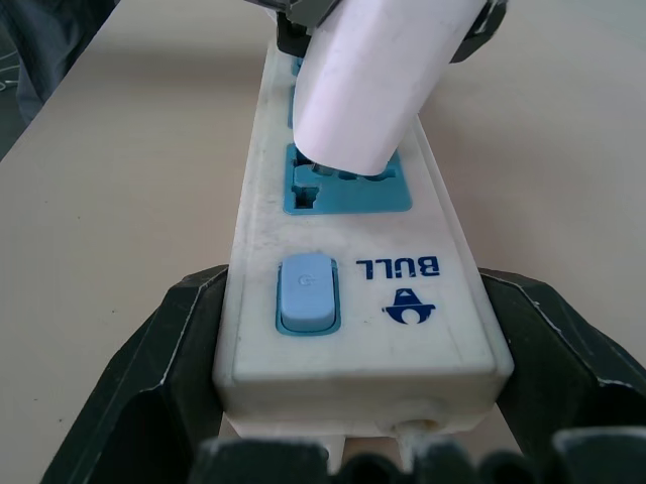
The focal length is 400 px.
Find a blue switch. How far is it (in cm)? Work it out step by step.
Pixel: (305, 292)
Edge pixels: (278, 294), (337, 294)
Span in pixels = 337 - 278 = 59 px
True span ~ 1.2 cm
Distance = focal length * true span / span in pixels = 400 * 1.2 / 59 = 8.1 cm
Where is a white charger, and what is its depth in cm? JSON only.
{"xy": [367, 81], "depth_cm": 7.6}
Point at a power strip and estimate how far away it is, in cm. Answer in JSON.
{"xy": [352, 304], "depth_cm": 8.0}
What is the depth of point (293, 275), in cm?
8.1
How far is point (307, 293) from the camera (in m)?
0.078
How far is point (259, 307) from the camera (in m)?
0.079
